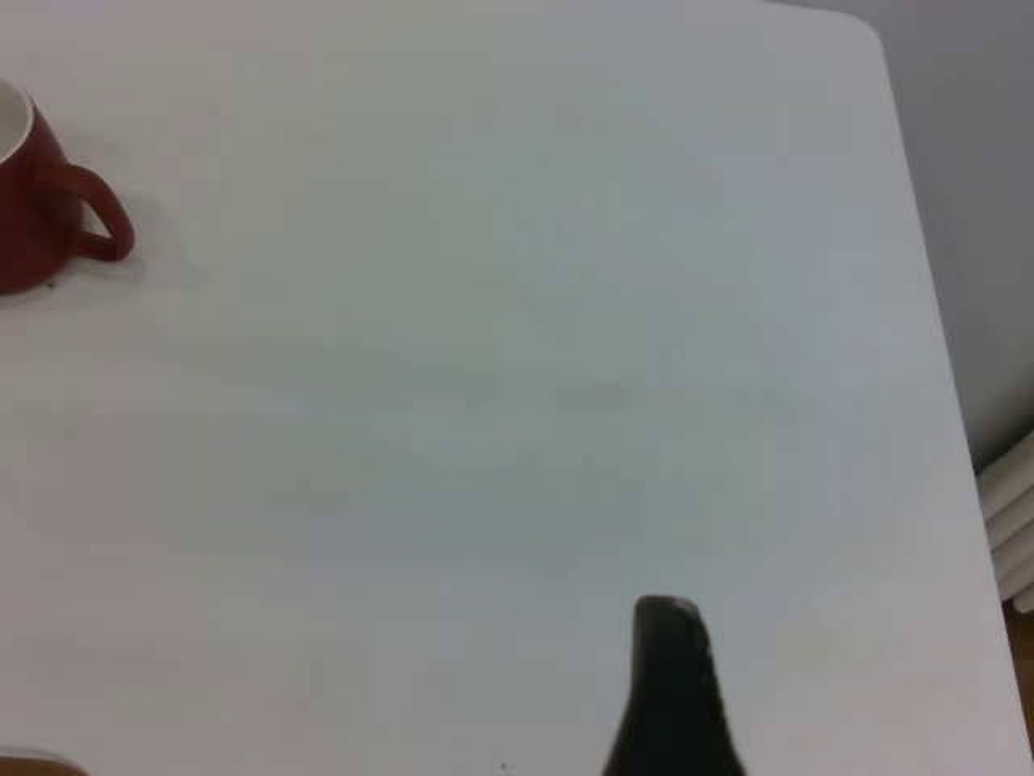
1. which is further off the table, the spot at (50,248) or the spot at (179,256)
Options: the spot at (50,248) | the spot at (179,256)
the spot at (50,248)
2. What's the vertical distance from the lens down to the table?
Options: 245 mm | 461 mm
461 mm
